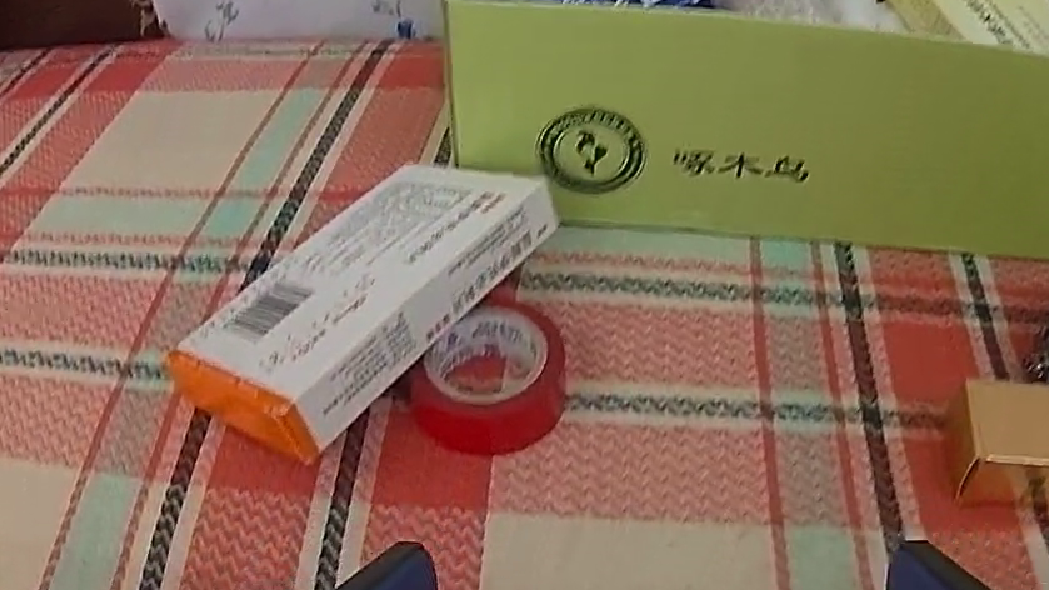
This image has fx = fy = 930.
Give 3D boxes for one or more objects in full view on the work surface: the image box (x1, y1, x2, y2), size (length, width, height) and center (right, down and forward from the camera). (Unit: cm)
- red tape roll: [409, 298, 565, 455]; [4.3, 4.2, 1.8]; [-1.1, 2.5, 26.9] cm

